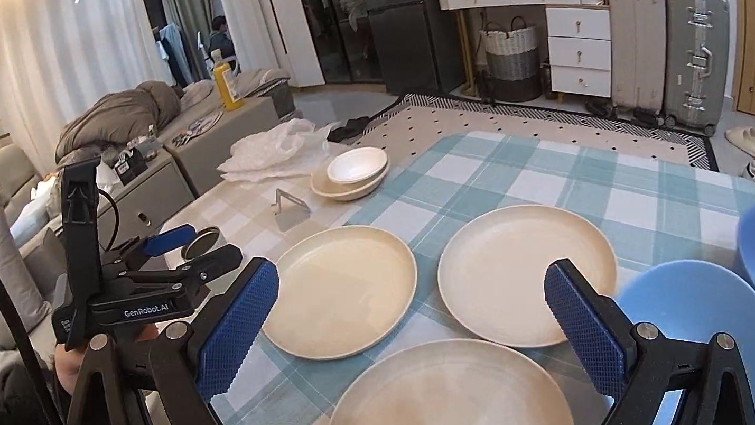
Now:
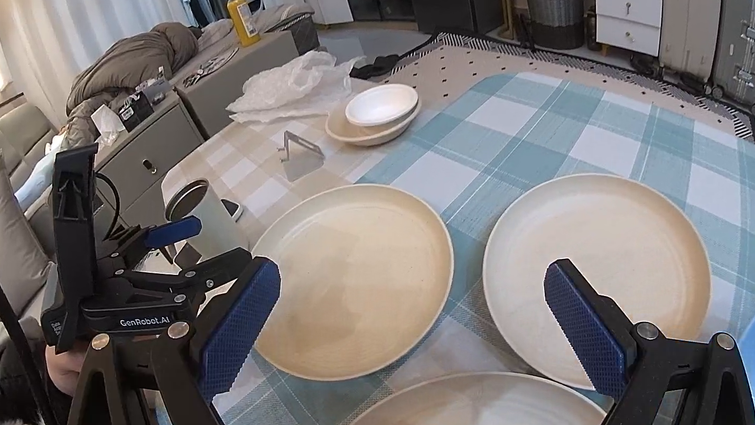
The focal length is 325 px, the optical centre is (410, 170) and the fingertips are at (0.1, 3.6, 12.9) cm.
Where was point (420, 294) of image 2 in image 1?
[392, 298]
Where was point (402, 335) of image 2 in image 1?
[382, 325]
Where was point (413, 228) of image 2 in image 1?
[386, 255]
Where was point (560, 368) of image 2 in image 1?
[505, 338]
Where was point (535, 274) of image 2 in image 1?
[479, 279]
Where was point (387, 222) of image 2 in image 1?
[367, 252]
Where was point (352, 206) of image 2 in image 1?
[337, 244]
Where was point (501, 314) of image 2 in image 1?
[457, 309]
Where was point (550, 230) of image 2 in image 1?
[490, 248]
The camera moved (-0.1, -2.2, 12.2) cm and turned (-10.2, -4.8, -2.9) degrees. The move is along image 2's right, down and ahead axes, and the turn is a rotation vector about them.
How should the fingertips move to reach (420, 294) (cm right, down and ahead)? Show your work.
Same point in image 1: (392, 298)
Lens distortion: small
With the camera's turn undone = (392, 298) rotated by (10.2, 4.8, 2.9) degrees = (415, 234)
Parallax in y = 234 - 294 = -60 px
Pixels from centre = 234 - 170 = 64 px
Depth = (focal length * move down - pixels from centre * move ahead) / parallax = (325 * (-2.2) - 64 * 12.2) / (-60) = (-715 - 780.8) / (-60) = -1495.8 / (-60) = 24.9 cm
Right of the camera ~ 0.8 cm
Down from the camera ~ 10.1 cm
Offset = (right, down, depth) - fingertips = (0.8, 10.1, 24.9) - (0.1, 3.6, 12.9) = (0.7, 6.5, 12.0) cm
If I closed now, would that point be between the fingertips? no
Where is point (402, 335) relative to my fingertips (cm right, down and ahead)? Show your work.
Same point in image 1: (382, 325)
Lens distortion: significant, but it mostly cancels in the depth
With the camera's turn undone = (382, 325) rotated by (10.2, 4.8, 2.9) degrees = (404, 258)
Parallax in y = 258 - 335 = -77 px
Pixels from centre = 258 - 170 = 88 px
Depth = (focal length * move down - pixels from centre * move ahead) / parallax = (325 * (-2.2) - 88 * 12.2) / (-77) = (-715 - 1073.6) / (-77) = -1788.6 / (-77) = 23.2 cm
Right of the camera ~ -0.6 cm
Down from the camera ~ 13.0 cm
Offset = (right, down, depth) - fingertips = (-0.6, 13.0, 23.2) - (0.1, 3.6, 12.9) = (-0.7, 9.4, 10.3) cm
If I closed now, would that point be between the fingertips? no
